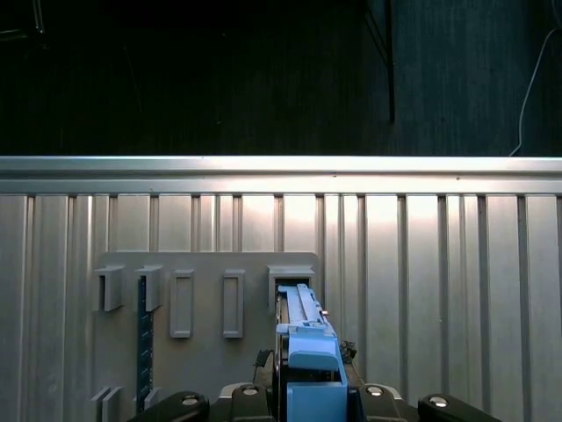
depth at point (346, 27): 44 in
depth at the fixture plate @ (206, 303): 12 in
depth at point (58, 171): 13 in
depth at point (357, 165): 13 in
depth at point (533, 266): 13 in
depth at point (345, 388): 5 in
